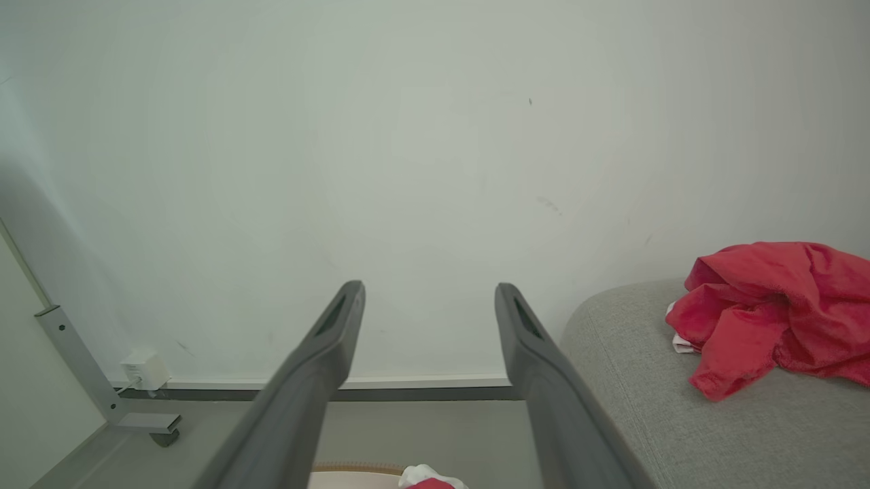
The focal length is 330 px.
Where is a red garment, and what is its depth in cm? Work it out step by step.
Location: (771, 311)
Edge pixels: (763, 242), (774, 365)
Size in the image = sqrt((774 - 763)**2 + (365 - 242)**2) = 123 px
Physical size ~ 10.6 cm
Depth = focal length * physical size / size in the image = 330 * 10.6 / 123 = 28.4 cm
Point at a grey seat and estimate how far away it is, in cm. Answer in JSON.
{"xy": [780, 437], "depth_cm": 21.5}
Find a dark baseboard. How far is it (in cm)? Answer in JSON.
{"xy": [451, 392], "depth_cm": 76.4}
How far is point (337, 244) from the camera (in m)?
0.658
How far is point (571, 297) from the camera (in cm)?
62.4
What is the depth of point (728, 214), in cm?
51.6
